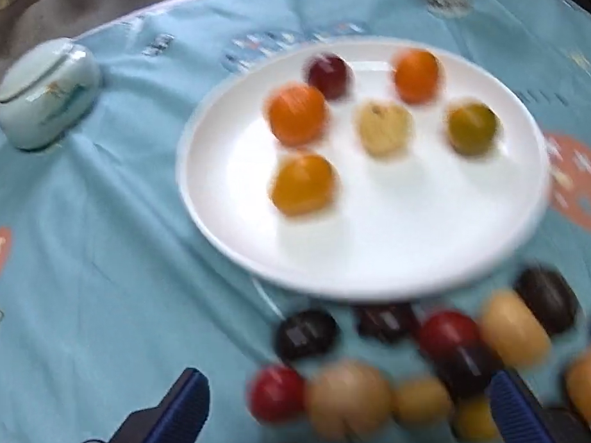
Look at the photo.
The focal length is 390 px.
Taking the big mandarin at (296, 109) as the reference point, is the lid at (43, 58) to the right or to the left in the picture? left
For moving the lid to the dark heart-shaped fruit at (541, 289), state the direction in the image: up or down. down
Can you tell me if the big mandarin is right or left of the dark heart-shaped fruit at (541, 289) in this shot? left
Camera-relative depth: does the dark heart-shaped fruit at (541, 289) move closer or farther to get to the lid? farther
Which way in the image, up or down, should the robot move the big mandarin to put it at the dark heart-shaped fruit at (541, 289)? down
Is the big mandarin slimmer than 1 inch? No.
